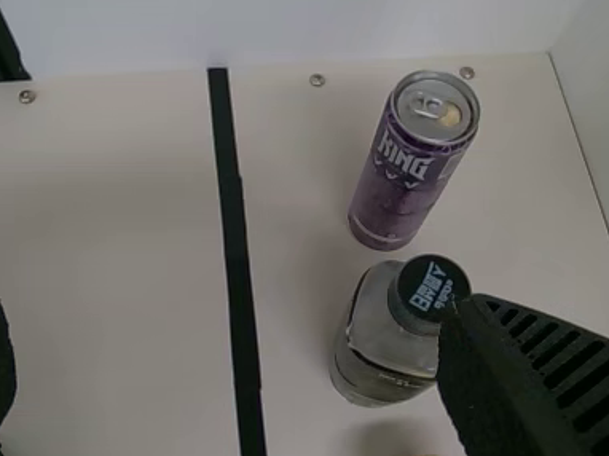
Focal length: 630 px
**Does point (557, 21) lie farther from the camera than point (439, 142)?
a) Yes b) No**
a)

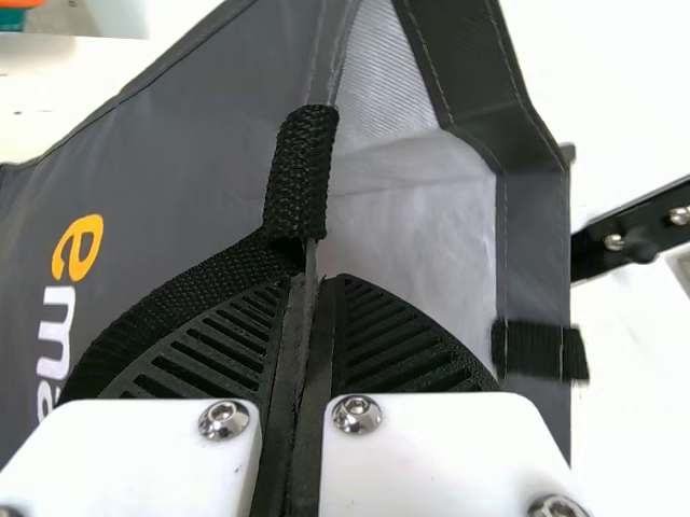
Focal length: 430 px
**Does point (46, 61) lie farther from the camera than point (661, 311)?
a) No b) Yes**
b)

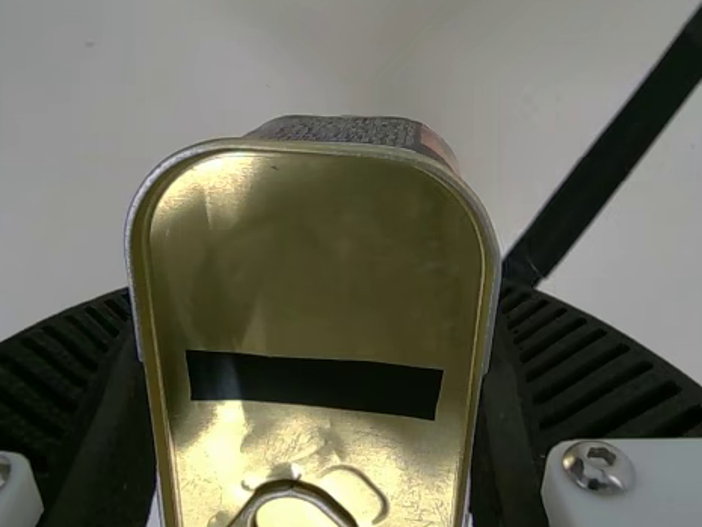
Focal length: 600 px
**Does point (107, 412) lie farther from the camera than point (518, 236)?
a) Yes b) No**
b)

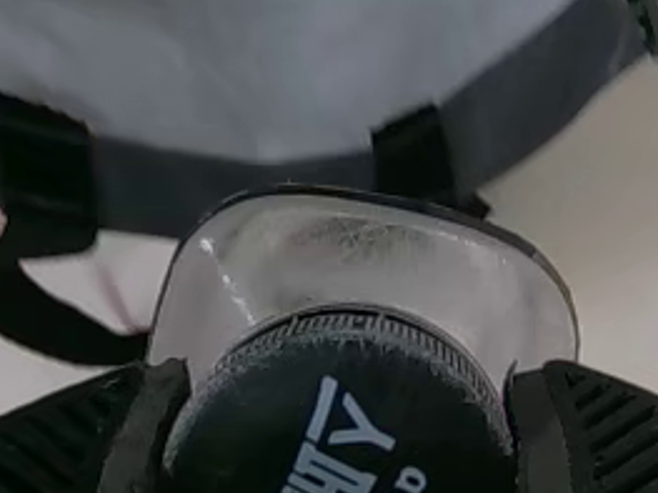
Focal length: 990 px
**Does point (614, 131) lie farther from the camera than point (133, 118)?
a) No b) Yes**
b)

